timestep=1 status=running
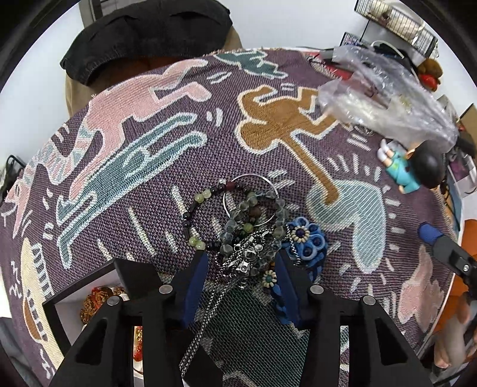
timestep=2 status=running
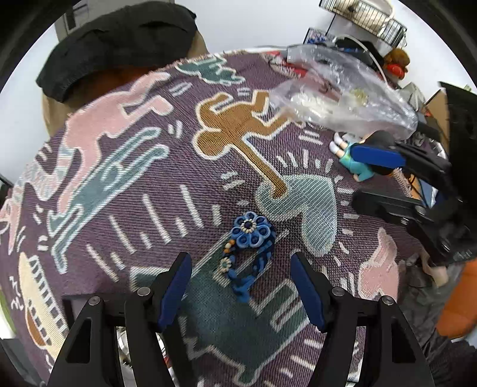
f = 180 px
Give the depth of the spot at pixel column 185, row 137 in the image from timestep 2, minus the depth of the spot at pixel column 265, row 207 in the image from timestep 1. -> 5.7 cm.
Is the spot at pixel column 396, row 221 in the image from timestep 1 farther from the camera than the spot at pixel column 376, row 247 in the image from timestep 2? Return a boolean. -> False
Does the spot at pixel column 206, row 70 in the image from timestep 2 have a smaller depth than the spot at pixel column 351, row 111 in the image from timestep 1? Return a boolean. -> False
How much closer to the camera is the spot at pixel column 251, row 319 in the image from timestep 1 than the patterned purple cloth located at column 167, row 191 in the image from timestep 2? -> 6.5 cm.
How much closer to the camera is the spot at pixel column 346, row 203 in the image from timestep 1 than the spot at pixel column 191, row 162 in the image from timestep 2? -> 3.9 cm.
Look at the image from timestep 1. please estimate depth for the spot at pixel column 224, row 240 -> Roughly 14.0 cm.
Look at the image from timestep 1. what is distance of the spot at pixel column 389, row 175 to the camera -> Roughly 19.2 cm.
